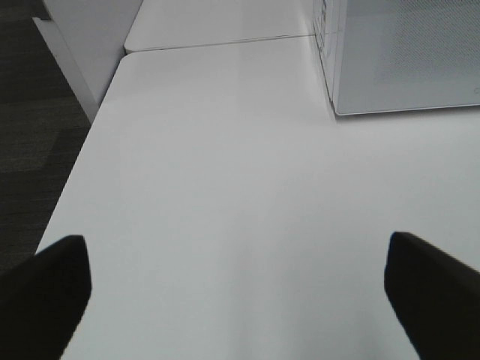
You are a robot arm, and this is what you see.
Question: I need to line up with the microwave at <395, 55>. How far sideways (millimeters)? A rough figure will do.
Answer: right 189

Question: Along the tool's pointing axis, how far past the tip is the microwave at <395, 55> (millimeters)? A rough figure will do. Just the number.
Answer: 349

